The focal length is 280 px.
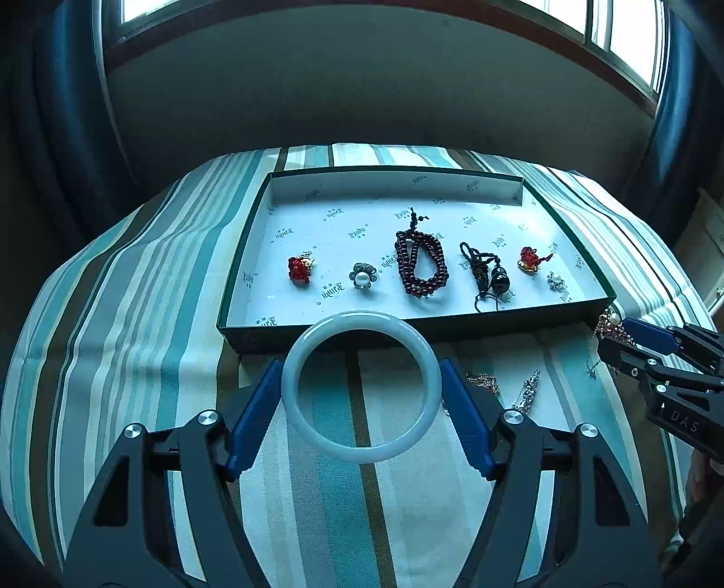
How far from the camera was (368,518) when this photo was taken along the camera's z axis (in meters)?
0.118

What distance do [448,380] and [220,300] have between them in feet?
0.634

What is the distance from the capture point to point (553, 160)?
2.461 ft

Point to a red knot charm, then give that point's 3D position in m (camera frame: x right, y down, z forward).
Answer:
(300, 268), at (-0.050, -0.019, 0.220)

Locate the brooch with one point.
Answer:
(611, 322)

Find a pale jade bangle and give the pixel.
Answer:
(362, 455)

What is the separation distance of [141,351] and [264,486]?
0.492 ft

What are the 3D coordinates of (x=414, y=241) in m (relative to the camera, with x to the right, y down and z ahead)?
(0.048, -0.047, 0.253)

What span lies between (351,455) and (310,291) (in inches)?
5.57

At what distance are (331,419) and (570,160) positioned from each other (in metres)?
1.152

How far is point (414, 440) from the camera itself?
0.347 feet

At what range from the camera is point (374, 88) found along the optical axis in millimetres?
575

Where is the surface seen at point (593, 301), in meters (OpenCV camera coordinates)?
(0.196, 0.008, 0.176)

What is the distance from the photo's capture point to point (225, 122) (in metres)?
0.578

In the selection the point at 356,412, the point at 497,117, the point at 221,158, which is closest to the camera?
the point at 356,412

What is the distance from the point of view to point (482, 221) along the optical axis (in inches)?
11.59

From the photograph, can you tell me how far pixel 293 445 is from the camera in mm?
146

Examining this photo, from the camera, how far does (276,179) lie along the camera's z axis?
0.295m

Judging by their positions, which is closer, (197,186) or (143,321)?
(143,321)

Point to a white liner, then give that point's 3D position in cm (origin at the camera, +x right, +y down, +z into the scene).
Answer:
(383, 299), at (1.7, 0.6, 21.7)
